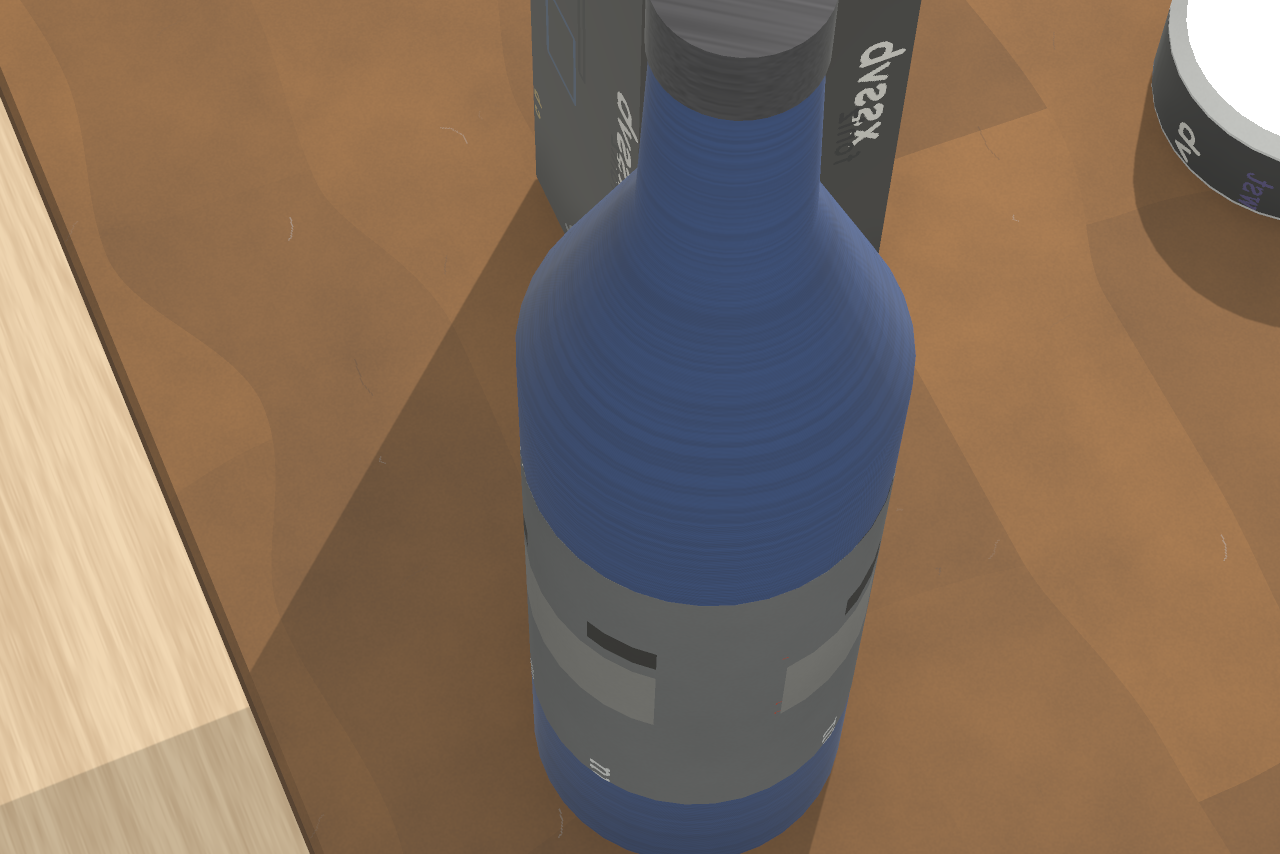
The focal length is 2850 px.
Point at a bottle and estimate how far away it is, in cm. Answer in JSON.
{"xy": [708, 447], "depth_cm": 51.1}
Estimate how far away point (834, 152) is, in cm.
69.3
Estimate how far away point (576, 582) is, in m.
0.57
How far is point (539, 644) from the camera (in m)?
0.63
